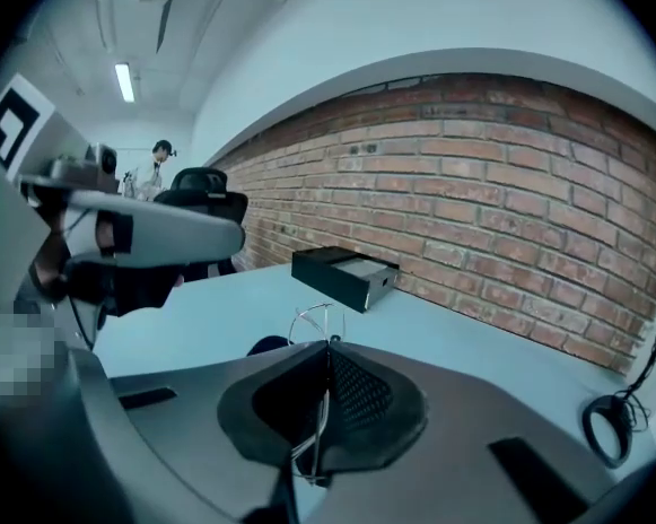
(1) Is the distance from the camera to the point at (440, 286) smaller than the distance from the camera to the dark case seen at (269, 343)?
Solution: no
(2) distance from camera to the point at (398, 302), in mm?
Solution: about 435 millimetres
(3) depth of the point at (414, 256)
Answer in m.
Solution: about 0.468 metres
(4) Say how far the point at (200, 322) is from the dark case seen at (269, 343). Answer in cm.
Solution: about 18.3 centimetres
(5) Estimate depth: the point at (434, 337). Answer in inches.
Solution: about 12.0 inches
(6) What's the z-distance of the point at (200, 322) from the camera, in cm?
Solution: about 27.0 centimetres
